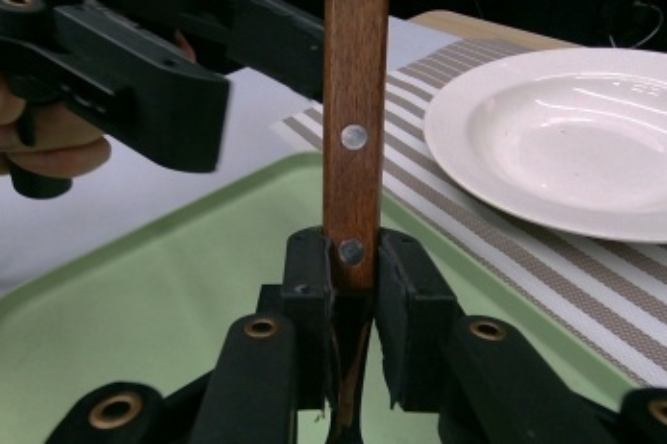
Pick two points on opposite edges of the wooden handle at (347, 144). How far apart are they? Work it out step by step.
True size ≈ 1.1 cm
Edges: (324, 144), (382, 145)
Size in the image = sqrt((382 - 324)^2 + (145 - 144)^2) = 58 px
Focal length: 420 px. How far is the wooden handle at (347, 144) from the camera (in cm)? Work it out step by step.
Distance = focal length * true size / size in the image = 420 * 1.1 / 58 = 8.0 cm
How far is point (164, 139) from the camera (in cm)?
8.7
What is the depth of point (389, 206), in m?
0.272
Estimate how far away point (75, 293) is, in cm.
27.4
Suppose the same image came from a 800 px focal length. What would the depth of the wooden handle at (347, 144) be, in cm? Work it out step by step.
Distance = focal length * true size / size in the image = 800 * 1.1 / 58 = 15.2 cm
